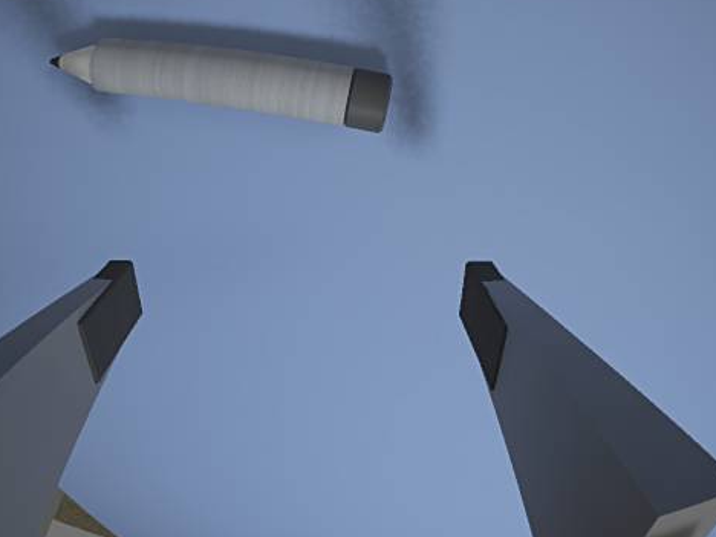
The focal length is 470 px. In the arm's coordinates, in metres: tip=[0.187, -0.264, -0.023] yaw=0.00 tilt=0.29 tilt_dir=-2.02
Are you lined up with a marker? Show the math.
Marker: at (236, 80)
Spot straight below the gripper: (325, 184)
Gap right in the image ≈ -0.023 m
Gap up in the image ≈ 0.045 m
Image right, in the arm's axes = (cos(yaw), sin(yaw)) = (cos(0.00), sin(0.00)) = (1.000, 0.000)
Image up, in the arm's axes = (-sin(yaw), cos(yaw)) = (0.000, 1.000)
Move = gap right × image right + gap up × image up = -0.023 × (1.000, 0.000) + 0.045 × (0.000, 1.000) = (-0.023, 0.045) m
Goal = tip + move = (0.187, -0.264) + (-0.023, 0.045) = (0.164, -0.219) m
Distance to move = √((-0.023)² + 0.045²) = 0.051 m
Lined up (within 0.02 m)? 0.051 ≥ 0.02, so no
